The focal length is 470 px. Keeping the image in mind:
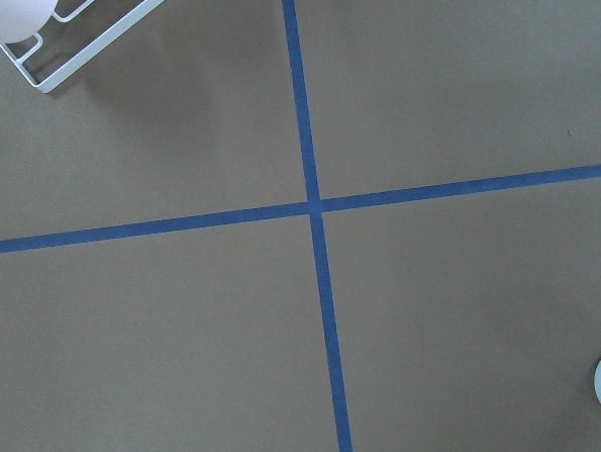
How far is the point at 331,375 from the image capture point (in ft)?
1.188

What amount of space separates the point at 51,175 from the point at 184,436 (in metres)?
0.232

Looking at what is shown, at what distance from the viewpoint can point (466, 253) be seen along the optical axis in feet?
1.198

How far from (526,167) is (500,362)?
153 millimetres

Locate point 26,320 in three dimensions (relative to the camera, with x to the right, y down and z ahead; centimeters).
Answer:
(-21.7, 7.4, 37.0)

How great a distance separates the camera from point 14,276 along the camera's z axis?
372 millimetres

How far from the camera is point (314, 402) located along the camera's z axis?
0.361 meters

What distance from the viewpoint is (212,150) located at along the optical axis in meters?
0.375

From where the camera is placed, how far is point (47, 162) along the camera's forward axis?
37.8 centimetres

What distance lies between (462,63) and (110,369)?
0.368m

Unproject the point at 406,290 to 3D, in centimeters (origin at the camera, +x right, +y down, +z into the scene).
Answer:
(8.2, 5.0, 36.5)

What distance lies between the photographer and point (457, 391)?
359 mm

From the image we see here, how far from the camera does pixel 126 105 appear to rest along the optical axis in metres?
0.379

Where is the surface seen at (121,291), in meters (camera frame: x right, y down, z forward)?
(-0.141, 0.052, 0.370)

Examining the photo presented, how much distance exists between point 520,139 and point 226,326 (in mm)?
273

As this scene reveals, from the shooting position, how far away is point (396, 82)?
0.375 metres

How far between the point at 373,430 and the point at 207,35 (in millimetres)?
337

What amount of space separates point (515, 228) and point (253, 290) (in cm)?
21.0
